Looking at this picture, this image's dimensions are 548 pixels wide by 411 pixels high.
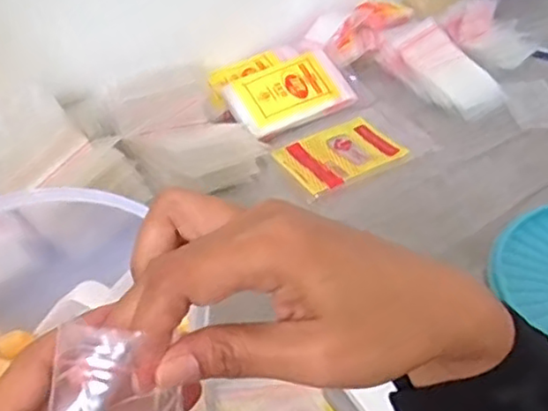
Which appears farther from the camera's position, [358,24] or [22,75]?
[358,24]

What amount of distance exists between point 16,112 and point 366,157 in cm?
36.5

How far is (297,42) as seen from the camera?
0.861 m

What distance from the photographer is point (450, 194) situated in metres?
0.675

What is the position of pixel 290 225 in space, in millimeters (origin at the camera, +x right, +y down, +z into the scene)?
(6, 7, 235)

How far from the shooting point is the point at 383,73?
2.684 feet

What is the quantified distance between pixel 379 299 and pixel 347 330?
16 millimetres

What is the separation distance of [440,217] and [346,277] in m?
0.436

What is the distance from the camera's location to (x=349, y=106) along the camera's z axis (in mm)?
767

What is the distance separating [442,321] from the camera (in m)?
0.249

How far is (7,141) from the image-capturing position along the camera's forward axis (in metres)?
0.644

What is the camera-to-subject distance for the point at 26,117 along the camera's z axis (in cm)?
64.9

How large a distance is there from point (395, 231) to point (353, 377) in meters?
0.395

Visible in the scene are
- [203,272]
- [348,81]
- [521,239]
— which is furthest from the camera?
[348,81]

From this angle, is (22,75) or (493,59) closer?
(22,75)

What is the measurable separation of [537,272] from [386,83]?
32.8 centimetres

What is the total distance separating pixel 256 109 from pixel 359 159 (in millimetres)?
130

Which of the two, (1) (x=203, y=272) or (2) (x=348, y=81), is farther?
(2) (x=348, y=81)

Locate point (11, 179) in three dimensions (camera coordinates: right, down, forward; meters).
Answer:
(-0.266, -0.026, 0.652)

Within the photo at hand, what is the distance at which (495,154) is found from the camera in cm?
70.7

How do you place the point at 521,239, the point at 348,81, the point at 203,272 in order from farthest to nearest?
1. the point at 348,81
2. the point at 521,239
3. the point at 203,272

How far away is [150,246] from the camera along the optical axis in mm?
261

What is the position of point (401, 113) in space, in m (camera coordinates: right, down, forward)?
(0.145, -0.105, 0.769)
